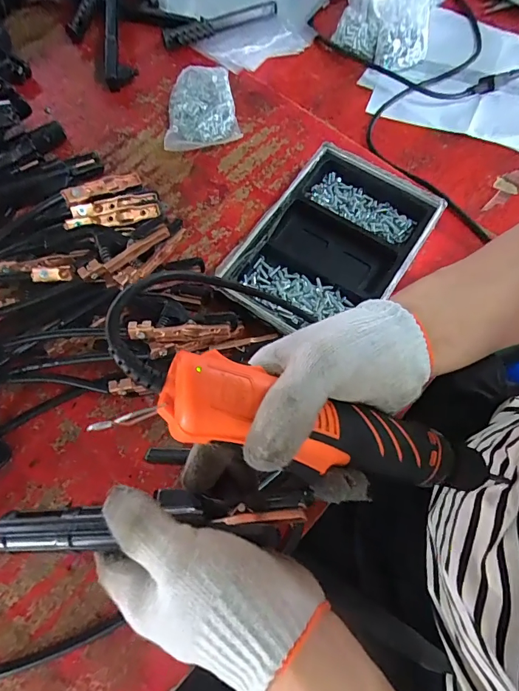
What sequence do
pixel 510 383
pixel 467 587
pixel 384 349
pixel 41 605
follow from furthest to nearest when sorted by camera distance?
pixel 510 383 > pixel 41 605 > pixel 467 587 > pixel 384 349

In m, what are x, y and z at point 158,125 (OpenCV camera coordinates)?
(-0.129, -0.282, 0.533)

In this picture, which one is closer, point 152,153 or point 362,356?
point 362,356

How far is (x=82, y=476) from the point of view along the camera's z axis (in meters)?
0.388

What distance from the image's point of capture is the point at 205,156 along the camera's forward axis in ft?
1.676

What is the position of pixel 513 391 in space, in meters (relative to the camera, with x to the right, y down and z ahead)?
(0.299, 0.055, 0.488)

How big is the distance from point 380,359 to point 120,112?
0.504 m

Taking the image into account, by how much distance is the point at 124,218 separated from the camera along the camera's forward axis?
438 mm

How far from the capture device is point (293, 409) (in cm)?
20.4

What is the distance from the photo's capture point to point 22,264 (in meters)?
0.413

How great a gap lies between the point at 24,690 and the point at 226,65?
0.703 meters

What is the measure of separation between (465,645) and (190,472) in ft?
0.870

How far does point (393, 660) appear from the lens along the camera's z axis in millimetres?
383

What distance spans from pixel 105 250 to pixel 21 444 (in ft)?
0.664

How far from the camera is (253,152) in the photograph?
516mm

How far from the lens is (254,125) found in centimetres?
53.3

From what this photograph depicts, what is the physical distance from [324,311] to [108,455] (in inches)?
9.95

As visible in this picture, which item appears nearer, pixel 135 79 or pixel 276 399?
pixel 276 399

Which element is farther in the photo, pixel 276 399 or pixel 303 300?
pixel 303 300

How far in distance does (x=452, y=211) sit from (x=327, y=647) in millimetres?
448

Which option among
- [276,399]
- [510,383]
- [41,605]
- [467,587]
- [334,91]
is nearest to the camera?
[276,399]

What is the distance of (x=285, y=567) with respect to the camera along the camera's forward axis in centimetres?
23.0

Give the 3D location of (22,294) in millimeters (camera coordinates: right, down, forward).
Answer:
(-260, -56, 455)
